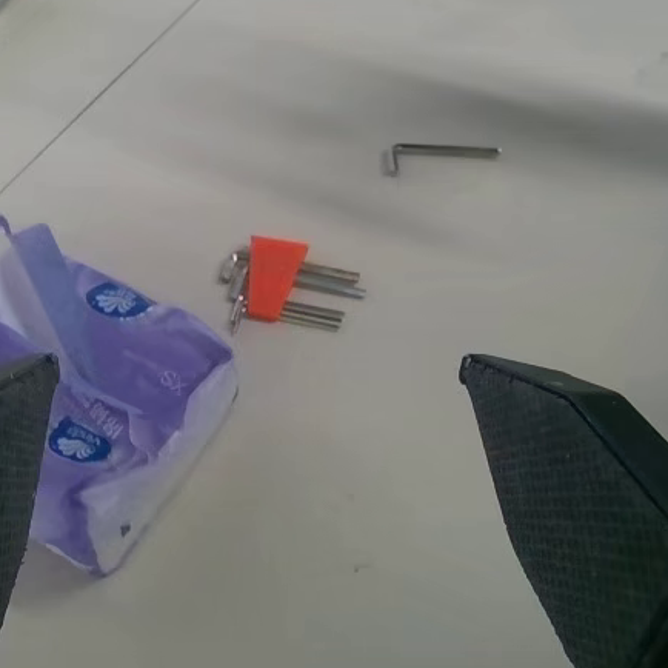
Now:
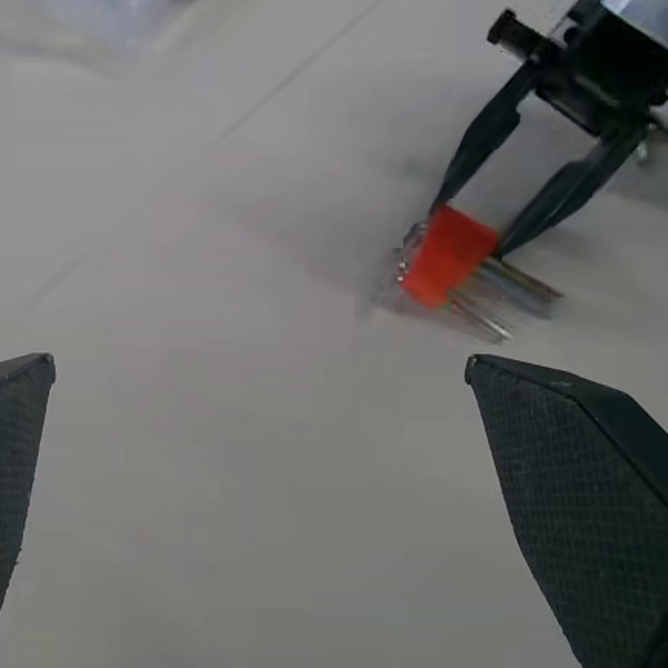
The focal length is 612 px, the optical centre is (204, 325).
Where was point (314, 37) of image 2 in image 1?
[118, 56]
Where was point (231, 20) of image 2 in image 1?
[36, 37]
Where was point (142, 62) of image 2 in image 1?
out of view
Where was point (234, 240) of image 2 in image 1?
hidden
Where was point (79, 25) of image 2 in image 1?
out of view
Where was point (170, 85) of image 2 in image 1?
out of view
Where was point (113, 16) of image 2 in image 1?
out of view
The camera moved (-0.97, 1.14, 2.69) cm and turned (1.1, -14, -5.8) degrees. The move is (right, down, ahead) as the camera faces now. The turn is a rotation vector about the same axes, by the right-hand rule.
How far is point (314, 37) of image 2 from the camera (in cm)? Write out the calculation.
In image 1: (118, 56)
Lens distortion: small
Corrected for the turn = (118, 56) rotated by (-1.1, 14, 5.8) degrees = (295, 70)
Disparity in y = 70 - 37 = 33 px
Pixels from centre = 70 - 325 = -255 px
Depth = (focal length × move down - pixels from centre × move ahead) / disparity = (612 × 1.14 - (-255) × 2.69) / 33 = (697.68 - (-685.95)) / 33 = 1383.63 / 33 = 41.9 cm
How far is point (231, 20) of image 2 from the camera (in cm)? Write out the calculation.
In image 1: (36, 37)
Lens distortion: small
Corrected for the turn = (36, 37) rotated by (-1.1, 14, 5.8) degrees = (218, 52)
Disparity in y = 52 - 20 = 32 px
Pixels from centre = 52 - 325 = -273 px
Depth = (focal length × move down - pixels from centre × move ahead) / disparity = (612 × 1.14 - (-273) × 2.69) / 32 = (697.68 - (-734.37)) / 32 = 1432.05 / 32 = 44.8 cm
